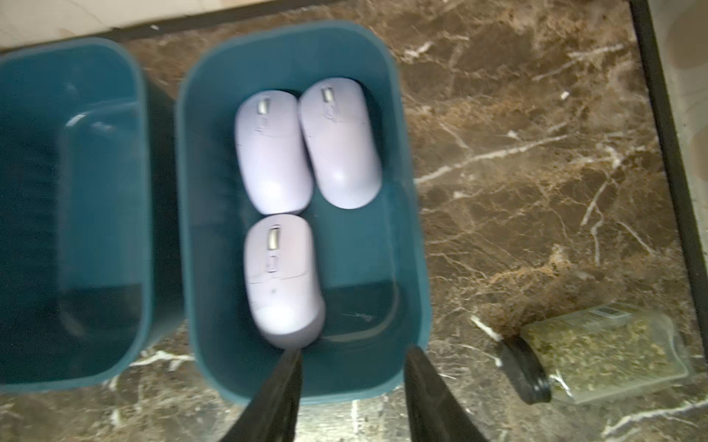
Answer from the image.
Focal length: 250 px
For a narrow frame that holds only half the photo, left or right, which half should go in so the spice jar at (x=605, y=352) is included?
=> right
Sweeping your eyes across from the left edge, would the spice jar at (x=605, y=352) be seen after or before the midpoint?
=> after
